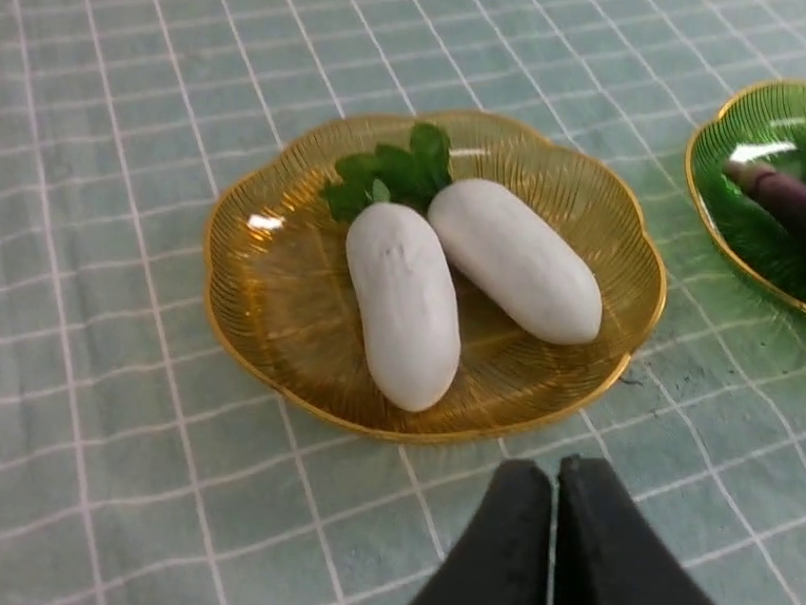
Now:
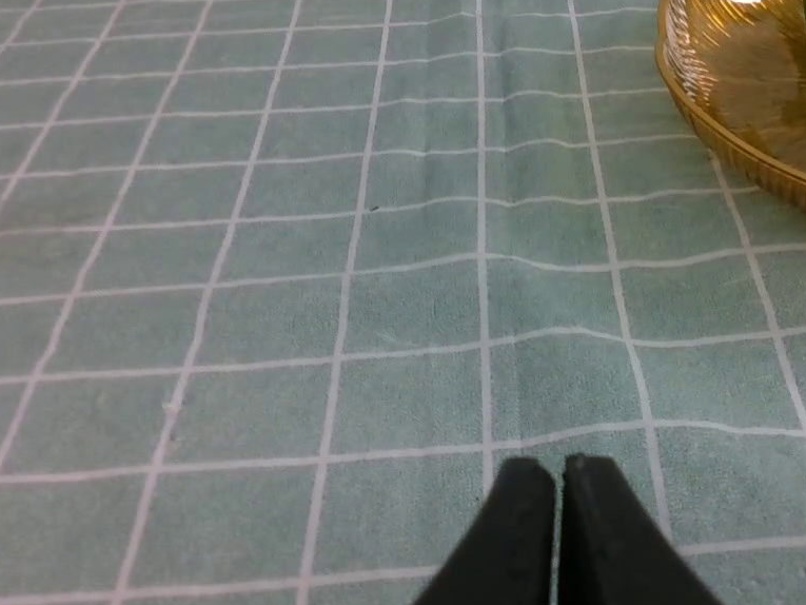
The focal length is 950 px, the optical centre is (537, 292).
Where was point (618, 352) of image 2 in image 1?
[203, 572]
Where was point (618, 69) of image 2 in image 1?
[182, 274]
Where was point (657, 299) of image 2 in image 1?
[231, 511]
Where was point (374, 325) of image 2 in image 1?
[3, 590]
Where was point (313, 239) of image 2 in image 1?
out of view
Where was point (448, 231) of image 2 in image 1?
[53, 485]
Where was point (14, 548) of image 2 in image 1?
out of view
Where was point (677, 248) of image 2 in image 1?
[243, 460]
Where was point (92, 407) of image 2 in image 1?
out of view
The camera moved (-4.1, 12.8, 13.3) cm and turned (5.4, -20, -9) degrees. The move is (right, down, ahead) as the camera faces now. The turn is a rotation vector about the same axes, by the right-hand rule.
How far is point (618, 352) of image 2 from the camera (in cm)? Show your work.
Match in image 1: (203, 572)
Lens distortion: small
Corrected for the turn = (203, 572) rotated by (-5.4, 20, 9) degrees = (497, 622)
Shift in y = 622 - 352 = 270 px
Pixels from centre = 622 - 292 = 330 px
Depth = (focal length × move down - pixels from centre × move ahead) / shift = (950 × 12.8 - 330 × 13.3) / 270 = (12160 - 4389) / 270 = 7771 / 270 = 28.8 cm
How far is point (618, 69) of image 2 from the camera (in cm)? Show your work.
Match in image 1: (182, 274)
Lens distortion: small
Corrected for the turn = (182, 274) rotated by (-5.4, 20, 9) degrees = (528, 336)
Shift in y = 336 - 69 = 267 px
Pixels from centre = 336 - 292 = 44 px
Depth = (focal length × move down - pixels from centre × move ahead) / shift = (950 × 12.8 - 44 × 13.3) / 267 = (12160 - 585.2) / 267 = 11574.8 / 267 = 43.4 cm
